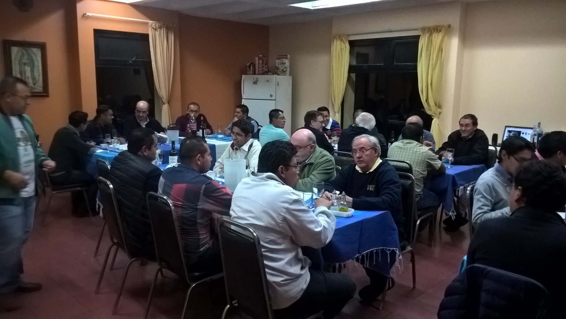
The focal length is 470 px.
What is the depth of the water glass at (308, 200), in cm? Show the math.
Opposite edges: (307, 192), (310, 209)
Physical size ≈ 11.2 cm
Apparent size = sqrt((310 - 307)^2 + (209 - 192)^2) = 17 px
Distance = focal length * physical size / apparent size = 470 * 11.2 / 17 = 309.6 cm
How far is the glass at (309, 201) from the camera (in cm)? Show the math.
Opposite edges: (306, 192), (311, 209)
Physical size ≈ 11.5 cm
Apparent size = sqrt((311 - 306)^2 + (209 - 192)^2) = 18 px
Distance = focal length * physical size / apparent size = 470 * 11.5 / 18 = 300.3 cm
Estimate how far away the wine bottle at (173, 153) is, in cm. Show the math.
Opposite edges: (173, 140), (173, 163)
Physical size ≈ 20.1 cm
Apparent size = 163 - 140 = 23 px
Distance = focal length * physical size / apparent size = 470 * 20.1 / 23 = 410.7 cm
